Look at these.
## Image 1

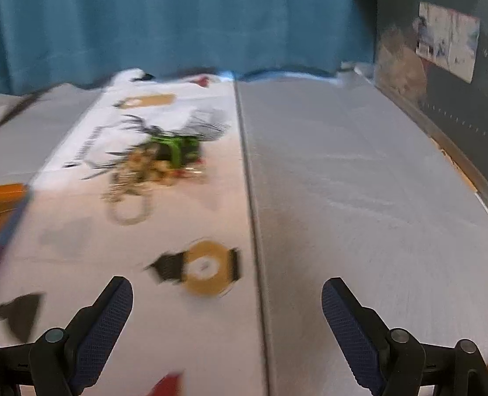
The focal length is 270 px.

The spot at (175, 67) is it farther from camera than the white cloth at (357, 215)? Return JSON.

{"estimate": true}

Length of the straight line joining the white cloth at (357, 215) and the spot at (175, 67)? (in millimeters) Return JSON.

{"estimate_mm": 496}

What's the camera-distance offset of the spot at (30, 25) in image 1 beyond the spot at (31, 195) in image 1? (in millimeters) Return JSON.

{"estimate_mm": 131}

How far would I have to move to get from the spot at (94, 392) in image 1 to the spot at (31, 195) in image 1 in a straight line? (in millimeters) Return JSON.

{"estimate_mm": 282}

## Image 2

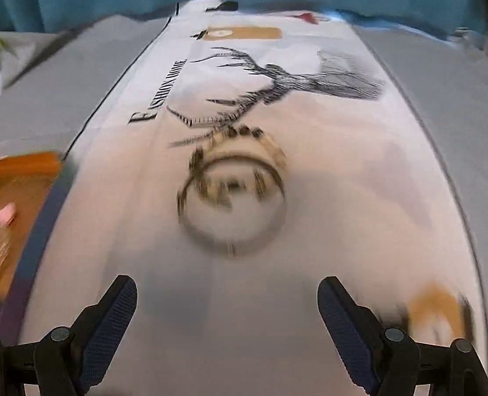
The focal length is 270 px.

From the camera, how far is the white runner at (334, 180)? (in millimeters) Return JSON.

{"estimate_mm": 168}

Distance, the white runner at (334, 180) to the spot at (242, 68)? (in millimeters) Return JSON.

{"estimate_mm": 170}

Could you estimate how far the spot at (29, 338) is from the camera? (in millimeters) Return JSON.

{"estimate_mm": 108}

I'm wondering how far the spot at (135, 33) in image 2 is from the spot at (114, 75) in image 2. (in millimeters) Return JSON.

{"estimate_mm": 179}

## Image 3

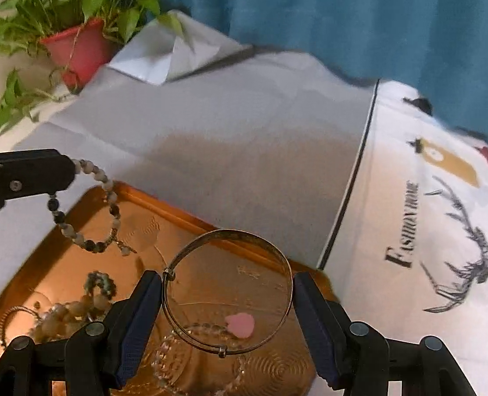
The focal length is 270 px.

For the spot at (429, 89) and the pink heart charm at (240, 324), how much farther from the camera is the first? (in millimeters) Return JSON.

{"estimate_mm": 207}

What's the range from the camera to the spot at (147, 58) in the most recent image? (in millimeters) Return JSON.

{"estimate_mm": 437}

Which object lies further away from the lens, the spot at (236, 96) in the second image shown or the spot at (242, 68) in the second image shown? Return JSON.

{"estimate": "spot at (242, 68) in the second image shown"}

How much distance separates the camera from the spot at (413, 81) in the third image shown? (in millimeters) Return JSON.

{"estimate_mm": 408}

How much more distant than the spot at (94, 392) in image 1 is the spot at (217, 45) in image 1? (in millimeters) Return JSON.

{"estimate_mm": 381}

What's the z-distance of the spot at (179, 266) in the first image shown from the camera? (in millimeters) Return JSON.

{"estimate_mm": 226}

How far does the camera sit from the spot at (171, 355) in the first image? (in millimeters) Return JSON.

{"estimate_mm": 168}

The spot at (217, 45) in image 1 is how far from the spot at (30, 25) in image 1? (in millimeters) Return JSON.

{"estimate_mm": 510}

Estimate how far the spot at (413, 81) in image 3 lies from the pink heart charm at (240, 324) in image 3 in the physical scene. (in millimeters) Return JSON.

{"estimate_mm": 508}

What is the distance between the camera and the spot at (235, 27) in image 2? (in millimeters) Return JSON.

{"estimate_mm": 354}

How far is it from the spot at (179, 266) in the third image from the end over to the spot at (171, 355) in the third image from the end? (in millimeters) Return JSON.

{"estimate_mm": 80}

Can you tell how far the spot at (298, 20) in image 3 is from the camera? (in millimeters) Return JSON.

{"estimate_mm": 436}

